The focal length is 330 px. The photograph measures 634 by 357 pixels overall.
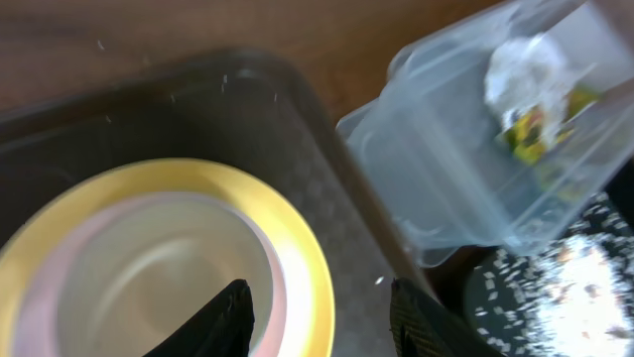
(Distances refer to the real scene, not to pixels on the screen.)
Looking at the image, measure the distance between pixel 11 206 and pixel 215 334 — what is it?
0.202 metres

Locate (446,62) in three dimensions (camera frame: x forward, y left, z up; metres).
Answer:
(0.312, -0.123, 0.111)

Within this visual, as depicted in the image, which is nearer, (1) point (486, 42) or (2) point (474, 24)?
(2) point (474, 24)

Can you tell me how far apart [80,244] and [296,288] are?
0.133 m

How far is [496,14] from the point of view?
22.9 centimetres

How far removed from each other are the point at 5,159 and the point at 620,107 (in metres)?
0.492

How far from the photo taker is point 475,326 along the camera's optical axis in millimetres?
257

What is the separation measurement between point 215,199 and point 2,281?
11.3 cm

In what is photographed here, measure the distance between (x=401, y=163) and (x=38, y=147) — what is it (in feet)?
0.849

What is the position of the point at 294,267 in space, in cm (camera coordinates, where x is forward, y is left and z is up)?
(22.5, 1.5, -6.1)

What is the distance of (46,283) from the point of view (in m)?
0.176

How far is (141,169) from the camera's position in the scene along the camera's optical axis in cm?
20.4

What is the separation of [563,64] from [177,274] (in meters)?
0.417

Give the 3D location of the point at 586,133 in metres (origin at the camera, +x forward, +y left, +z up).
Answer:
(0.306, -0.255, 0.042)

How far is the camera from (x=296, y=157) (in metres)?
0.257

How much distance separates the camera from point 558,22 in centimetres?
35.2

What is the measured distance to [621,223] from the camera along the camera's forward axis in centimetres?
34.7

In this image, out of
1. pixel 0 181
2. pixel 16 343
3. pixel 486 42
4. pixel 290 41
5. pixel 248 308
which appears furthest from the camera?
pixel 486 42

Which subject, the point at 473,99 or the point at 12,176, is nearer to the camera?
the point at 12,176

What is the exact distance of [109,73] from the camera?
0.234 metres

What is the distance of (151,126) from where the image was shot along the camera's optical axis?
23.1 centimetres

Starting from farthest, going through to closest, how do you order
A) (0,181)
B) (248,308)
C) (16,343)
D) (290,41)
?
(290,41)
(0,181)
(16,343)
(248,308)

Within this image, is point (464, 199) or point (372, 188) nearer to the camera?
point (464, 199)
